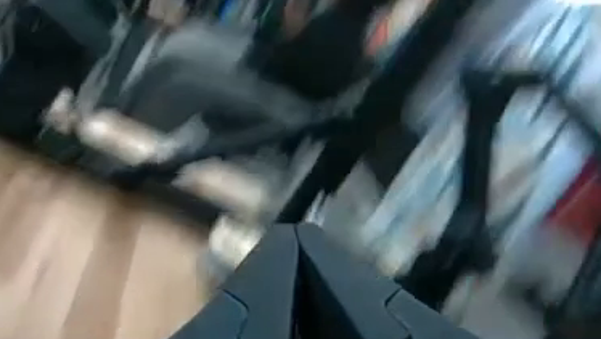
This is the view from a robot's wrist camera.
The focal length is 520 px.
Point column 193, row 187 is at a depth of 0.721 meters.
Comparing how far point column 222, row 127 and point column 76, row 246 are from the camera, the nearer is point column 76, row 246.
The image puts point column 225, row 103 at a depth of 1.855 meters.
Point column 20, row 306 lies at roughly 0.417 meters from the camera.
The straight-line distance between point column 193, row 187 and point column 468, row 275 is 0.405 meters.
